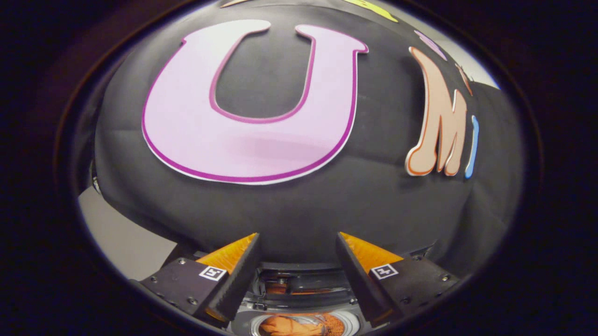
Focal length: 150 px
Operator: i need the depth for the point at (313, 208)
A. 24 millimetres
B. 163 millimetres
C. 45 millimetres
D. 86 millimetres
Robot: B. 163 millimetres
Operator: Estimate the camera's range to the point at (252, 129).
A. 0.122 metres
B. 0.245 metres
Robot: A. 0.122 metres
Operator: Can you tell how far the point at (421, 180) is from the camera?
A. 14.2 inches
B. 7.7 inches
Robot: B. 7.7 inches
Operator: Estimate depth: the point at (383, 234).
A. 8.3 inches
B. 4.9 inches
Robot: A. 8.3 inches
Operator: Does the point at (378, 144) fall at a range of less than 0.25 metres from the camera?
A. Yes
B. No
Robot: A. Yes
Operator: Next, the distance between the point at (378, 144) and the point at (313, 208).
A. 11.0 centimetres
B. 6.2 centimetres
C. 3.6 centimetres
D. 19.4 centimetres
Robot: A. 11.0 centimetres
